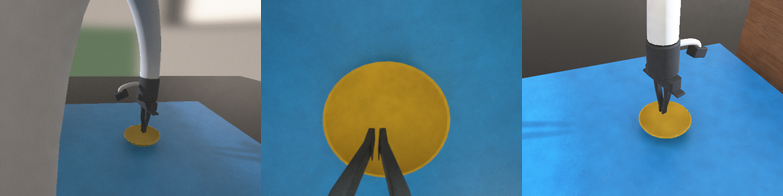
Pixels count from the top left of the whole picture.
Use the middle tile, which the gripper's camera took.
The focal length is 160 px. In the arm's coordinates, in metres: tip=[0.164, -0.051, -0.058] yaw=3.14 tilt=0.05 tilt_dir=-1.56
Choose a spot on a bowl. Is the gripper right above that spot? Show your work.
Bowl: pixel (390, 108)
Going straight down, the gripper lands at: (379, 116)
Error right in the image ≈ 0.014 m
Error up in the image ≈ 0.011 m
Image right, in the arm's axes = (cos(yaw), sin(yaw)) = (cos(3.14), sin(3.14)) = (-1.000, 0.002)
Image up, in the arm's axes = (-sin(yaw), cos(yaw)) = (-0.002, -1.000)
Move = error right · image right + error up · image up = 0.014 · (-1.000, 0.002) + 0.011 · (-0.002, -1.000) = (-0.014, -0.011) m
Target = tip + move = (0.164, -0.051) + (-0.014, -0.011) = (0.150, -0.062) m
Length of the move = √((-0.014)² + (-0.011)²) = 0.018 m
Lined up (within 0.02 m)? 0.018 < 0.02, so yes
